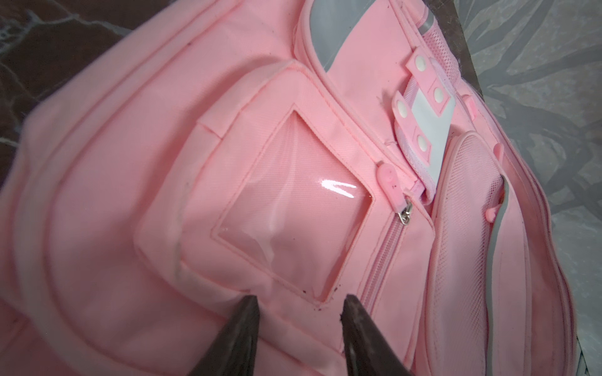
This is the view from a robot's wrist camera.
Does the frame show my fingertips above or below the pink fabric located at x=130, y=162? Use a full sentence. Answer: In the frame, the fingertips are below the pink fabric located at x=130, y=162.
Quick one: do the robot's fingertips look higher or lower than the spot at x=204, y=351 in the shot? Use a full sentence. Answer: The robot's fingertips are higher in the shot.
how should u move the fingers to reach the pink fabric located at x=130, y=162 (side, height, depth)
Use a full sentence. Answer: The gripper-frame move from the fingertips to the pink fabric located at x=130, y=162 is 0.064 metres left, 0.060 metres up and 0.013 metres forward.
